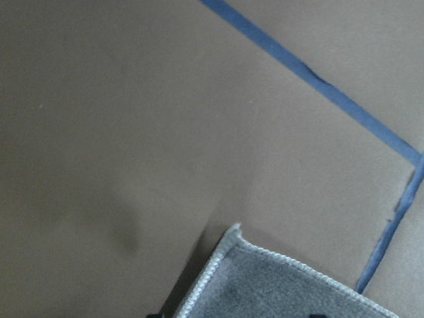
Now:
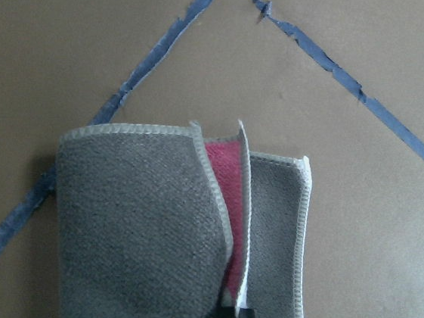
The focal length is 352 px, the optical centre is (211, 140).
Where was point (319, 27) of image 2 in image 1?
out of view
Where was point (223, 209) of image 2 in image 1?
out of view
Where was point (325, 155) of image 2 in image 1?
out of view
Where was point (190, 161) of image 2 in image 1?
out of view
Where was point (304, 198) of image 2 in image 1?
out of view
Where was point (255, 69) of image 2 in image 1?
out of view
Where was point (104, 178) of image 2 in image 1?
out of view
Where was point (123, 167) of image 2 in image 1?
out of view
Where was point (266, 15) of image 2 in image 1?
out of view
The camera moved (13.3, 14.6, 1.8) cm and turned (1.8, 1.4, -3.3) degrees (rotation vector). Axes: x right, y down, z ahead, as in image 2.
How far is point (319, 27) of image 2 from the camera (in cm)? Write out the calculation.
In image 1: out of view, so can't triangulate
Depth ≈ 25.0 cm
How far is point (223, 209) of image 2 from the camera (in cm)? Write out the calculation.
In image 1: out of view, so can't triangulate
Depth ≈ 17.9 cm
